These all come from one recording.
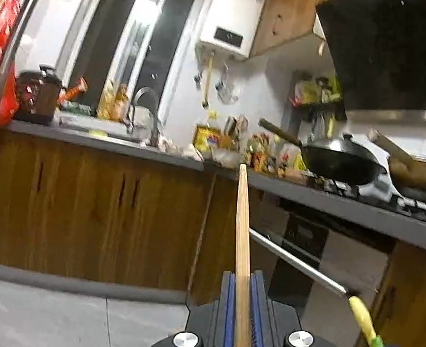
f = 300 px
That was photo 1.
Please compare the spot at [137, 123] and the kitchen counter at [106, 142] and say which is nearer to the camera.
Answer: kitchen counter at [106, 142]
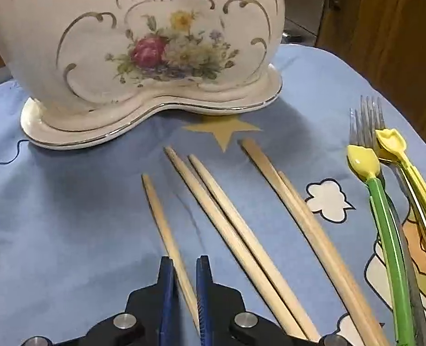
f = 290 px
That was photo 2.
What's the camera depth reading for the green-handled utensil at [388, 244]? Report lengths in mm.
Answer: 134
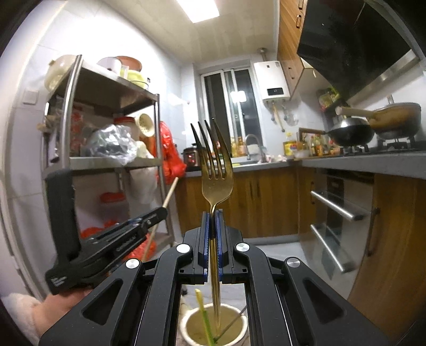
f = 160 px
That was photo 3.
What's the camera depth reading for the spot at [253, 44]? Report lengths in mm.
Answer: 1628
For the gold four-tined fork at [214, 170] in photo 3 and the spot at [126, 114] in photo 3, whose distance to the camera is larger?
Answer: spot at [126, 114] in photo 3
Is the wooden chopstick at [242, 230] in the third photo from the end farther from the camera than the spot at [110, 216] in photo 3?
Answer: No.
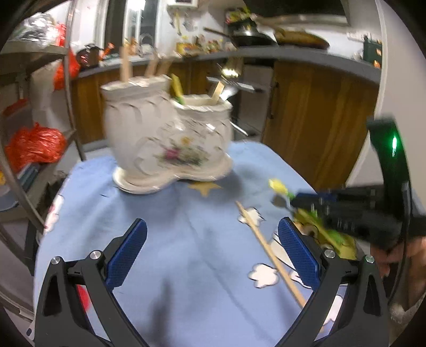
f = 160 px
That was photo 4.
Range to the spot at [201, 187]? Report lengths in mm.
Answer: 241
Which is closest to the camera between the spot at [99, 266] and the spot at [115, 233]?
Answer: spot at [99, 266]
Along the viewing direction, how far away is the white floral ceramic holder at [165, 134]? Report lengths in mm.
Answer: 176
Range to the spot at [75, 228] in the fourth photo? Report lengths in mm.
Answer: 147
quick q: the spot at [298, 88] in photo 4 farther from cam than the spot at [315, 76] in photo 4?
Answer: Yes.
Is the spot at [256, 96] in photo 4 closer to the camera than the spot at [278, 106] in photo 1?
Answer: Yes.
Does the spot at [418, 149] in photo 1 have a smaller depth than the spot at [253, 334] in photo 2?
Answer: No.
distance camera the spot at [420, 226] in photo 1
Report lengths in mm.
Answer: 447
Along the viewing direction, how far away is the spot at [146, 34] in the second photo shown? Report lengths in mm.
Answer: 126
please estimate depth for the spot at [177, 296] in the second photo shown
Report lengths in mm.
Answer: 114
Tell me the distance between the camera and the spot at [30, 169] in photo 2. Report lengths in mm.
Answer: 151
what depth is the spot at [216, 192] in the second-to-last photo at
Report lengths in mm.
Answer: 142
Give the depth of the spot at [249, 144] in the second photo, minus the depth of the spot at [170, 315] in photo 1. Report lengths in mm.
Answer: -1218
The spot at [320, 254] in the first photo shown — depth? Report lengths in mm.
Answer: 716
